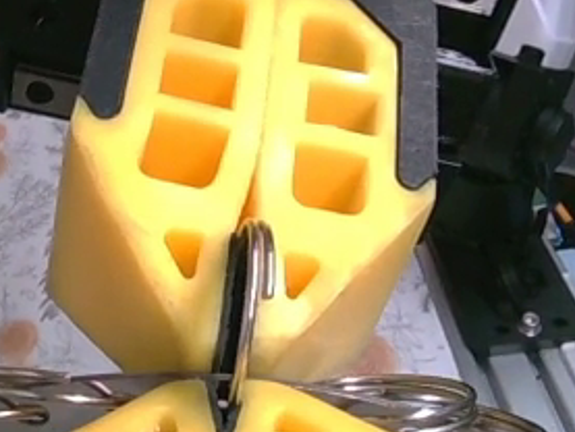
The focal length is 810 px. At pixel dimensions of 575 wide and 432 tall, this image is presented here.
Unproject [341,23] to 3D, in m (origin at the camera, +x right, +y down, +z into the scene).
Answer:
(0.008, -0.030, 0.123)

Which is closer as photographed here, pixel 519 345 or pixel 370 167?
pixel 370 167

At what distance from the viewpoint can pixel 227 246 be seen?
0.10m

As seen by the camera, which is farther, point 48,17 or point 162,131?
point 48,17

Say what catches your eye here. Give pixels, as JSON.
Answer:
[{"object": "keyring", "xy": [252, 260]}]

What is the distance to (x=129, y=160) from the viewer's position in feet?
0.33

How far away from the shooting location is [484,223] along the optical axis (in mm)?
519

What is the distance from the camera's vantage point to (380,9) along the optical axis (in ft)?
0.42

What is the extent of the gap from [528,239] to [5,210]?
0.36 metres

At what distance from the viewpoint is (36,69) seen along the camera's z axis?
164 millimetres

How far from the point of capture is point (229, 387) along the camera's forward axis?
0.292 feet

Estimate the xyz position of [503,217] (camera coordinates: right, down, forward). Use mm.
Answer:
(132, -1, 516)

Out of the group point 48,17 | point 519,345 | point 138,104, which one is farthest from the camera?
point 519,345

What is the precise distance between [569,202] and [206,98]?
0.51 meters

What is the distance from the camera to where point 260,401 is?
8.6cm

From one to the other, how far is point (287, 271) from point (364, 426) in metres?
0.03

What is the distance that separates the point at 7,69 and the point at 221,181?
0.273 feet

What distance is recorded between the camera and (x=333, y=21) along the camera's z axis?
0.12 meters
